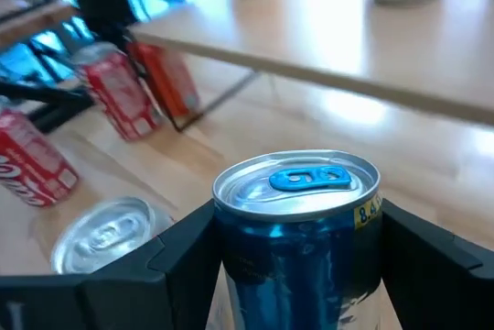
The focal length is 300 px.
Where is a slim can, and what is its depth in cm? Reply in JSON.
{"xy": [307, 247], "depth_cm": 7.4}
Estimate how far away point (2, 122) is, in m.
0.300
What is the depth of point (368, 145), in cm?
34.2
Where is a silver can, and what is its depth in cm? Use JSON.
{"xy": [118, 225], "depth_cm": 16.5}
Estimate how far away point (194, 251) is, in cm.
7.4
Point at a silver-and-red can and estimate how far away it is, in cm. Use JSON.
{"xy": [106, 73], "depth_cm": 36.2}
